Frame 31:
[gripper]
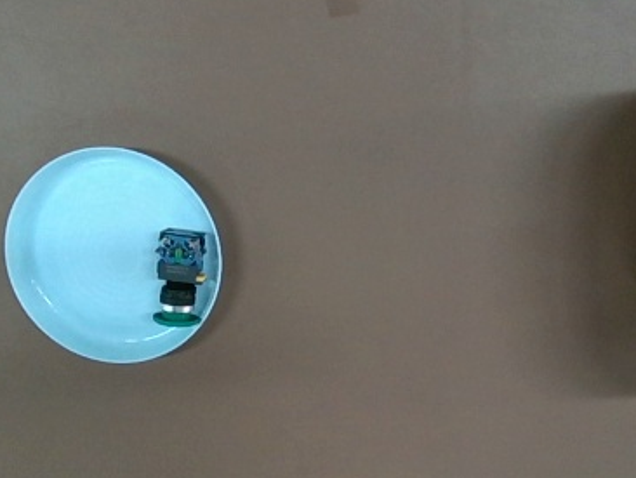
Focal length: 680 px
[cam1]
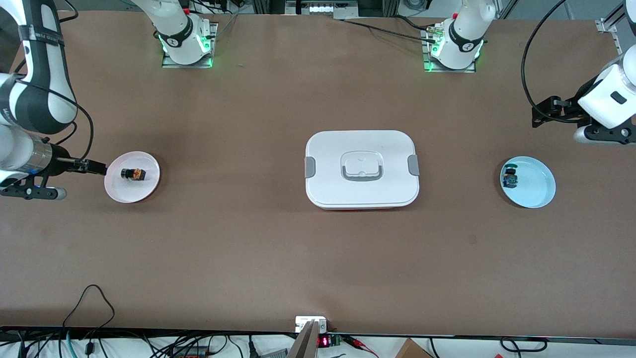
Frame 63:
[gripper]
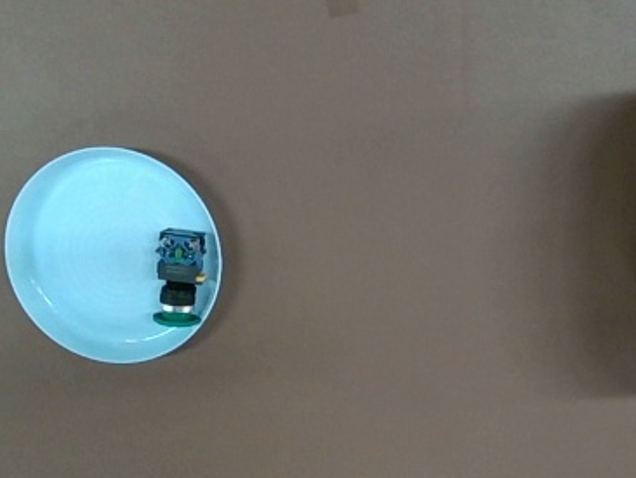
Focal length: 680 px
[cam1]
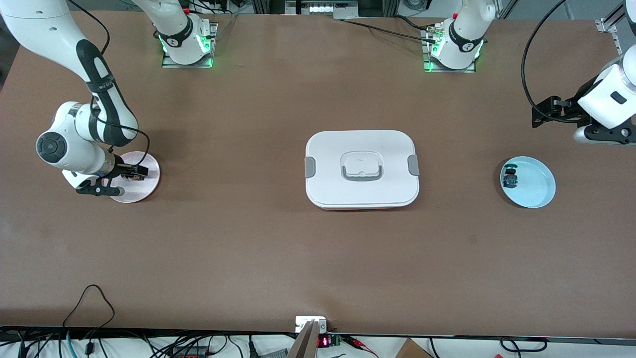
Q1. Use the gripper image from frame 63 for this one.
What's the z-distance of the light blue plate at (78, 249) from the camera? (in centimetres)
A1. Close to 58.1 cm.

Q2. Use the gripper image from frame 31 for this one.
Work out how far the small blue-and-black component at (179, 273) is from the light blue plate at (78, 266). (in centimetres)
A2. Approximately 10.1 cm.

